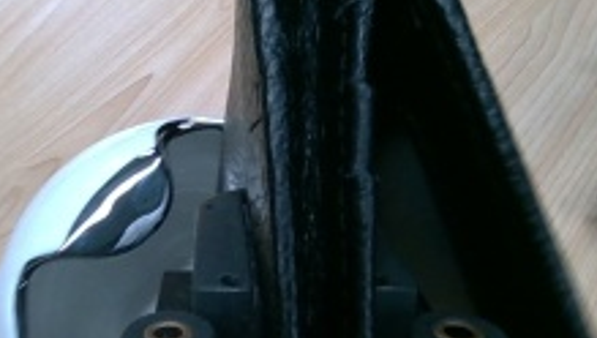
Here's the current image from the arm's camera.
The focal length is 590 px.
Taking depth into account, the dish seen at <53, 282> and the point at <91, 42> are 20.9 centimeters apart.
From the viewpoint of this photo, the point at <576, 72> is 37.7 centimeters away.
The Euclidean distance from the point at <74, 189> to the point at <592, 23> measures 34.7 centimeters.
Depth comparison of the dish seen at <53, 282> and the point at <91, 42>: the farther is the point at <91, 42>.
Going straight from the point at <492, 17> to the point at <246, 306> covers 35.0 centimeters.
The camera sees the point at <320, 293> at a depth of 7.8 centimeters.
